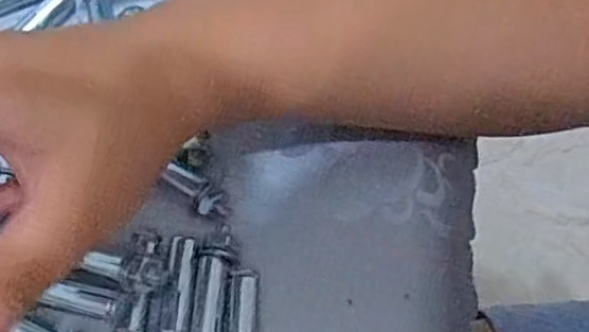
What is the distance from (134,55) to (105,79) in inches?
0.56

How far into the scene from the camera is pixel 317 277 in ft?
0.831

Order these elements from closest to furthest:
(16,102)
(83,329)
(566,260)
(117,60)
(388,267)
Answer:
(16,102) < (117,60) < (83,329) < (388,267) < (566,260)

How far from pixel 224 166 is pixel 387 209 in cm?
6.9

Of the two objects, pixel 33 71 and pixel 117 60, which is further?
pixel 117 60

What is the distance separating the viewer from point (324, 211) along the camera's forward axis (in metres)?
0.267

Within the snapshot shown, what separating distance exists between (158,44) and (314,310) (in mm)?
115

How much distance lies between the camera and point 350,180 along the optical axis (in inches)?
10.81

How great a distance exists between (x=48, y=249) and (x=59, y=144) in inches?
1.08

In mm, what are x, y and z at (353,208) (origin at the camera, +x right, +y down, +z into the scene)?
(23, 17, 268)

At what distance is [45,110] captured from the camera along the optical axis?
0.164 metres

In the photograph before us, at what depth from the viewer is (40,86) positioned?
16.3cm

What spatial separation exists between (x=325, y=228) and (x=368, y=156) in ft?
0.125

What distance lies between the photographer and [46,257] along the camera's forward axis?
0.163 meters

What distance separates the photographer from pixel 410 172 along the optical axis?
0.912 ft

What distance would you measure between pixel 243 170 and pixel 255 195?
13 mm

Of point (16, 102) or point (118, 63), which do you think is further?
point (118, 63)

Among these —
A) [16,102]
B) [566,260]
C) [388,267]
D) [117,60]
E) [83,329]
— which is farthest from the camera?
[566,260]

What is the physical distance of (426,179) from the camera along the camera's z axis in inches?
10.95

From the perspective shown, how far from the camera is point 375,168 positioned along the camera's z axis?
278mm

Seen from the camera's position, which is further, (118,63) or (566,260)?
(566,260)

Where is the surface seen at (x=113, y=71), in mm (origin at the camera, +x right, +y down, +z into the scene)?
(-50, -26, 181)

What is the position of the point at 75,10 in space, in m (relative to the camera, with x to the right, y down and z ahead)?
(-0.105, -0.075, 0.310)
